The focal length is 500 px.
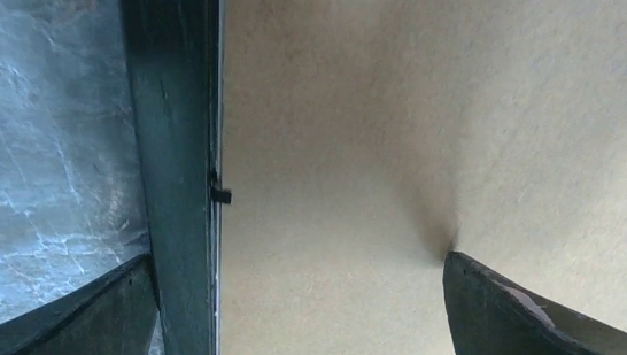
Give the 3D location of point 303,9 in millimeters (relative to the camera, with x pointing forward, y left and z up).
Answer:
(105, 2, 35)

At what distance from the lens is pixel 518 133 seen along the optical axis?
0.127 m

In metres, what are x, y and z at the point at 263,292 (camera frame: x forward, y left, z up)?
(0.159, 0.016, -0.037)

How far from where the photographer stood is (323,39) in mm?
110

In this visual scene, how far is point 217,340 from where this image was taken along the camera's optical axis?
0.172 meters

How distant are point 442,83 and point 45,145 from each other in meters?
0.097

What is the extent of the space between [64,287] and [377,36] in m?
0.122

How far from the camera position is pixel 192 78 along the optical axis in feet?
0.355

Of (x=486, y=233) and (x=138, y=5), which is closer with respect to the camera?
(x=138, y=5)

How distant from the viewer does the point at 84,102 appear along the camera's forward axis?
114mm

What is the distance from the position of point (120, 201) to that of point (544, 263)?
13.1 centimetres

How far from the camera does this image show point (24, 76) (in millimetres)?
108

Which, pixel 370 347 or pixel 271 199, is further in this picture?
pixel 370 347

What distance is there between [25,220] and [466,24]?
123mm

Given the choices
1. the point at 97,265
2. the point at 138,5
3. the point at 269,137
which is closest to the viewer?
the point at 138,5

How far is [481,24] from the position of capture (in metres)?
0.110

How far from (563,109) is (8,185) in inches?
5.57

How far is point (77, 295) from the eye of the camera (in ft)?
0.343

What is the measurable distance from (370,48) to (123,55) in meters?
0.054

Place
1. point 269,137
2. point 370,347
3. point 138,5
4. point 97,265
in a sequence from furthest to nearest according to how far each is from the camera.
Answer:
point 370,347, point 97,265, point 269,137, point 138,5

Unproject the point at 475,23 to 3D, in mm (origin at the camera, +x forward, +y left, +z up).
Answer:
(110, -35, 33)

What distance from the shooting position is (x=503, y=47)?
0.373 feet

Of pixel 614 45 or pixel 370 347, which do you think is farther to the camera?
pixel 370 347
